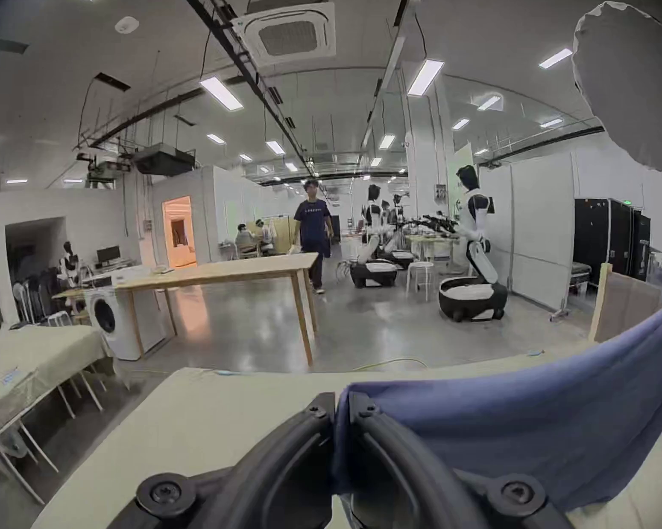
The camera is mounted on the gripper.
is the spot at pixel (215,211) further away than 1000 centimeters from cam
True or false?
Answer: False
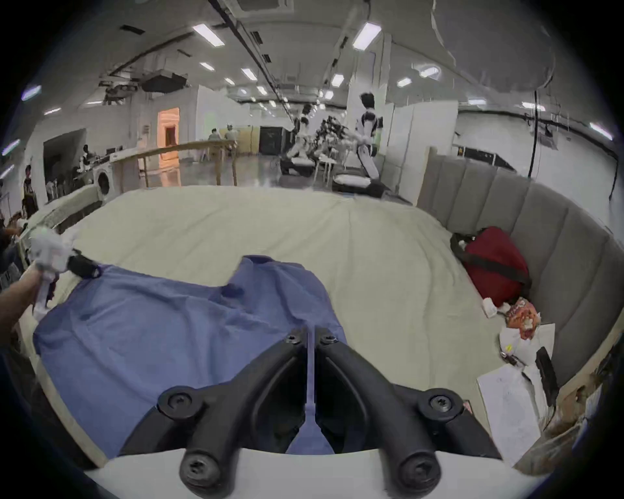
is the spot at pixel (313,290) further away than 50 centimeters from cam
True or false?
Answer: False
